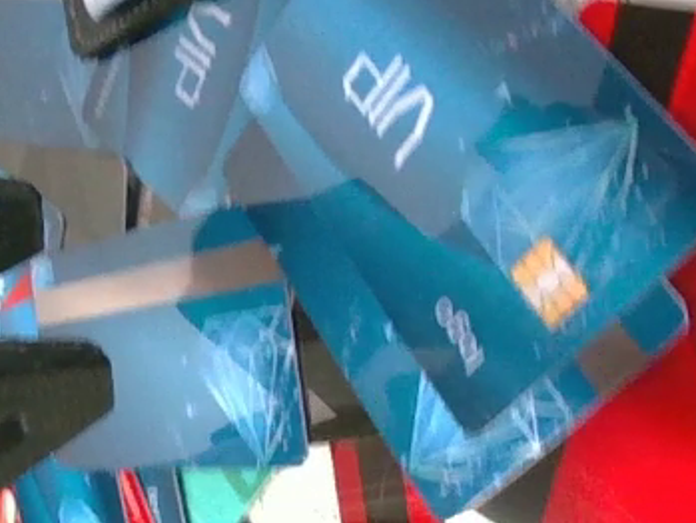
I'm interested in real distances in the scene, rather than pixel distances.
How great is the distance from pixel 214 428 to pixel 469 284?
73 mm

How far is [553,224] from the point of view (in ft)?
0.41

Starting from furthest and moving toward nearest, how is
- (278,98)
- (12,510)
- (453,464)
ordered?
1. (12,510)
2. (278,98)
3. (453,464)

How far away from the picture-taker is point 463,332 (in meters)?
0.13

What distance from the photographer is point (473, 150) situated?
134 millimetres

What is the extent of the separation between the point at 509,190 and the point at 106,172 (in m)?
0.11

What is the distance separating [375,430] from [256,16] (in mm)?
83

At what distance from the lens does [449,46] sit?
13.8 centimetres

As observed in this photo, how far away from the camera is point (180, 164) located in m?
0.19

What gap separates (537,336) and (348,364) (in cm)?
3.9

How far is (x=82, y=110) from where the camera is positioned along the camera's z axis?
0.21m

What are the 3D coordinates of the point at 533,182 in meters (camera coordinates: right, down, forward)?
(0.027, -0.011, 0.127)

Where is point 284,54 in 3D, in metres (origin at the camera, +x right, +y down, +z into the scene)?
(-0.012, -0.039, 0.164)

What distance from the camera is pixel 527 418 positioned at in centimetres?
12.7

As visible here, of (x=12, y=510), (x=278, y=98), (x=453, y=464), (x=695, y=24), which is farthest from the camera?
(x=12, y=510)

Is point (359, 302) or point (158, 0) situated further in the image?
point (158, 0)

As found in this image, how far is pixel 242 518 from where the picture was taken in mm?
183

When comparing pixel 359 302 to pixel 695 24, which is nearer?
pixel 695 24

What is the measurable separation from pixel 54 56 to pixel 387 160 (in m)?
0.11

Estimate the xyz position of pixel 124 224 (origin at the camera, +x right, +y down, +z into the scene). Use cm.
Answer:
(-5.2, -0.8, 20.0)

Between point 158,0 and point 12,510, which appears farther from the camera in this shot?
point 12,510

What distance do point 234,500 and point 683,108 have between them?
0.12 m

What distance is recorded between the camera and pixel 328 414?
161mm
